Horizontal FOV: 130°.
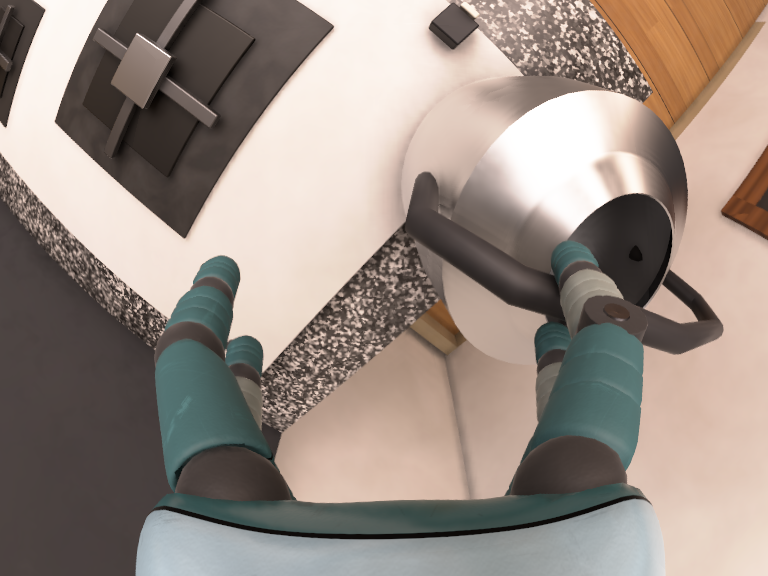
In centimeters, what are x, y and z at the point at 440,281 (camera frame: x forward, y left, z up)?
(20.7, -3.5, 0.4)

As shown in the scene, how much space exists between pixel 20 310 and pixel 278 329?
41.1 cm

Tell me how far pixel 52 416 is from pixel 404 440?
83.3 centimetres

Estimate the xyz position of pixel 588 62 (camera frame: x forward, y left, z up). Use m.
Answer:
(0.257, -0.218, 0.240)

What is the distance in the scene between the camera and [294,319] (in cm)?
39.6

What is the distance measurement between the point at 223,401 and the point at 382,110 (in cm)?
29.7

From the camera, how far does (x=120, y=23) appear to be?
20.7 centimetres

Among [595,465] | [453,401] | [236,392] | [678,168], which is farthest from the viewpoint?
[453,401]

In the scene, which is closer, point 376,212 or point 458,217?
point 458,217

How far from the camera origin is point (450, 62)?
0.852ft

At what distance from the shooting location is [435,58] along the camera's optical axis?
25.9 centimetres

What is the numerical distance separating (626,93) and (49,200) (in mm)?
772

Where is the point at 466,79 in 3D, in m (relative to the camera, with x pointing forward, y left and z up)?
(0.267, -0.077, 0.194)

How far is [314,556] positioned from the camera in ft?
0.085

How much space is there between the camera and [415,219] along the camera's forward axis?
0.139m

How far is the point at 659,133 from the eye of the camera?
14.7cm

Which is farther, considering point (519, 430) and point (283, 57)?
point (519, 430)

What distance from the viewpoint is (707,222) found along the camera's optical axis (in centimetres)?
69.8

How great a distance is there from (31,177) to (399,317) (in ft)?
1.971

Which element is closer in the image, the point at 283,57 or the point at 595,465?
the point at 595,465

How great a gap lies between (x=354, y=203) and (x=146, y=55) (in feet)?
0.890

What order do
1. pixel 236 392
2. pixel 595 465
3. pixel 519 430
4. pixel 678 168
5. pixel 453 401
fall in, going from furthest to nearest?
pixel 453 401
pixel 519 430
pixel 678 168
pixel 236 392
pixel 595 465

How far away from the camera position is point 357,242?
0.349 metres
